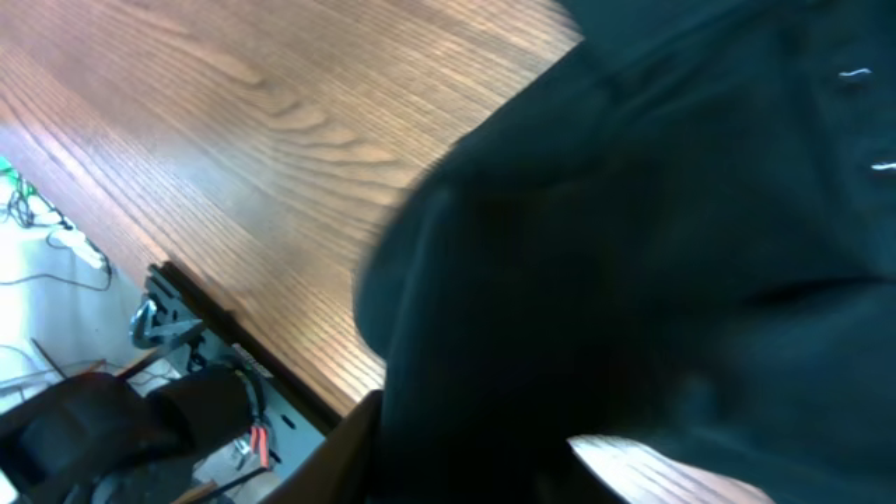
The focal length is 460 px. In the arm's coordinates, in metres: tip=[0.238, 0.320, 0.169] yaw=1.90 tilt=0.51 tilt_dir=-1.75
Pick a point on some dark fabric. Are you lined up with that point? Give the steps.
Dark fabric: pixel (626, 286)
Going straight down, the gripper lands at: (582, 265)
Error right in the image ≈ 0.022 m
Error up in the image ≈ -0.010 m
Image right, in the arm's axes = (cos(yaw), sin(yaw)) = (cos(1.90), sin(1.90)) = (-0.323, 0.946)
Image up, in the arm's axes = (-sin(yaw), cos(yaw)) = (-0.946, -0.323)
Move = error right × image right + error up × image up = 0.022 × (-0.323, 0.946) + (-0.010) × (-0.946, -0.323) = (0.002, 0.024) m
New position = tip + move = (0.238, 0.320) + (0.002, 0.024) = (0.240, 0.344) m
Distance to move = √(0.002² + 0.024²) = 0.024 m
Lined up (within 0.02 m)? 0.024 ≥ 0.02, so no
